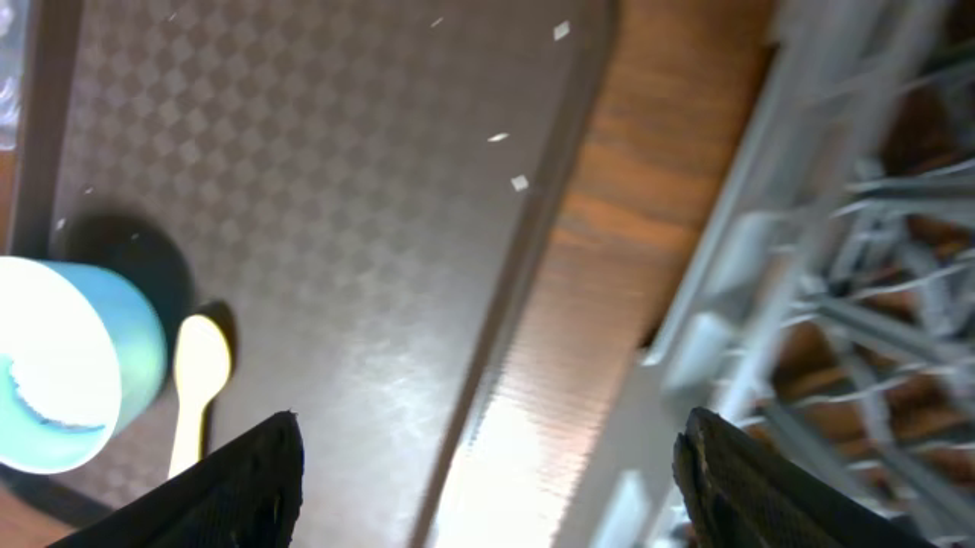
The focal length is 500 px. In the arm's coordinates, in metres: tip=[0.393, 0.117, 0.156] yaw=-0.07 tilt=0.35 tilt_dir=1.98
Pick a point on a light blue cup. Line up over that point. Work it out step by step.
Light blue cup: pixel (52, 299)
Where the gripper would land: (537, 303)
Gap right in the image ≈ -0.279 m
Gap up in the image ≈ -0.005 m
Image right, in the arm's axes = (cos(yaw), sin(yaw)) = (cos(-0.07), sin(-0.07)) = (0.998, -0.070)
Image up, in the arm's axes = (-sin(yaw), cos(yaw)) = (0.070, 0.998)
Move = gap right × image right + gap up × image up = -0.279 × (0.998, -0.070) + (-0.005) × (0.070, 0.998) = (-0.279, 0.015) m
New position = tip + move = (0.393, 0.117) + (-0.279, 0.015) = (0.114, 0.132) m
Distance to move = √((-0.279)² + 0.015²) = 0.279 m
Lined up already (within 0.02 m)? 0.279 ≥ 0.02, so no
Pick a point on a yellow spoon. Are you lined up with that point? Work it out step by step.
Yellow spoon: pixel (201, 366)
Where the gripper would land: (537, 303)
Gap right in the image ≈ -0.198 m
Gap up in the image ≈ -0.045 m
Image right, in the arm's axes = (cos(yaw), sin(yaw)) = (cos(-0.07), sin(-0.07)) = (0.998, -0.070)
Image up, in the arm's axes = (-sin(yaw), cos(yaw)) = (0.070, 0.998)
Move = gap right × image right + gap up × image up = -0.198 × (0.998, -0.070) + (-0.045) × (0.070, 0.998) = (-0.201, -0.031) m
New position = tip + move = (0.393, 0.117) + (-0.201, -0.031) = (0.192, 0.086) m
Distance to move = √((-0.201)² + (-0.031)²) = 0.203 m
Lined up (within 0.02 m)? 0.203 ≥ 0.02, so no
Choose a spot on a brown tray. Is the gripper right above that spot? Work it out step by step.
Brown tray: pixel (276, 127)
Where the gripper would land: (537, 303)
Gap right in the image ≈ -0.143 m
Gap up in the image ≈ 0.092 m
Image right, in the arm's axes = (cos(yaw), sin(yaw)) = (cos(-0.07), sin(-0.07)) = (0.998, -0.070)
Image up, in the arm's axes = (-sin(yaw), cos(yaw)) = (0.070, 0.998)
Move = gap right × image right + gap up × image up = -0.143 × (0.998, -0.070) + 0.092 × (0.070, 0.998) = (-0.136, 0.102) m
New position = tip + move = (0.393, 0.117) + (-0.136, 0.102) = (0.257, 0.219) m
Distance to move = √((-0.136)² + 0.102²) = 0.170 m
Lined up (within 0.02 m)? 0.170 ≥ 0.02, so no
